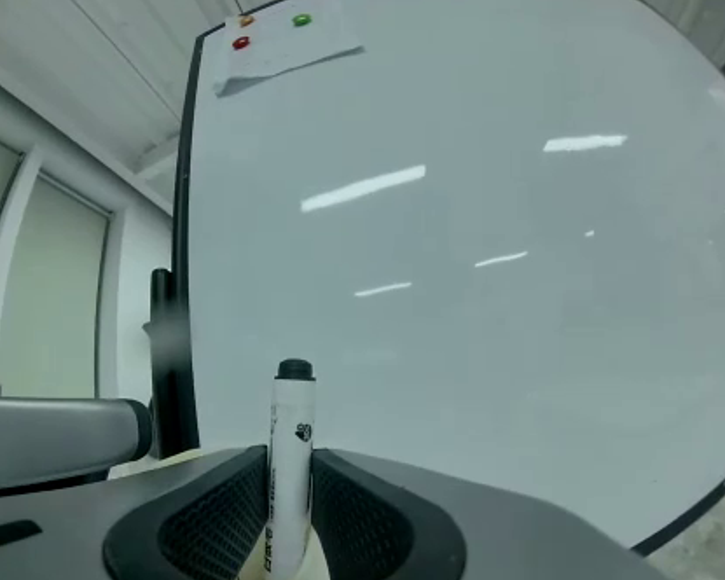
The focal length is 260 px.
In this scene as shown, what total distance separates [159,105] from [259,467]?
6.508ft

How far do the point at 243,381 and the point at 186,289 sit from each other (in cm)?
10.1

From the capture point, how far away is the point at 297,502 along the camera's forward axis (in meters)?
0.08

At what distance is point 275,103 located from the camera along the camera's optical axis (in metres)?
0.25

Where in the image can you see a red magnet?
(238, 42)

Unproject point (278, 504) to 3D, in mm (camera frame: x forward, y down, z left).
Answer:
(81, 85, 28)

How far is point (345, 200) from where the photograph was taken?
20.7cm

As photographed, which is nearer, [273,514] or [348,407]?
[273,514]

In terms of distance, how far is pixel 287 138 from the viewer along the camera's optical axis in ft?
0.76

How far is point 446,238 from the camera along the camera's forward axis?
0.19 metres

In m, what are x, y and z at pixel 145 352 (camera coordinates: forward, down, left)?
(1.412, 0.427, 1.504)

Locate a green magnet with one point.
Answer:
(303, 21)

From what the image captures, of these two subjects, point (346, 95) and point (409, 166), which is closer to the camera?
point (409, 166)

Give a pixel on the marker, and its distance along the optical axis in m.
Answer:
(290, 437), 0.087 m

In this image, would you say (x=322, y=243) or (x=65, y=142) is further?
(x=65, y=142)

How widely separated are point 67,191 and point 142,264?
805mm

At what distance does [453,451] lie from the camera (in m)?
0.15

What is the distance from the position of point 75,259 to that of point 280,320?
2067 millimetres

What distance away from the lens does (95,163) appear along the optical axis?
1.16 m

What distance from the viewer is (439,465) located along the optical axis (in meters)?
0.15
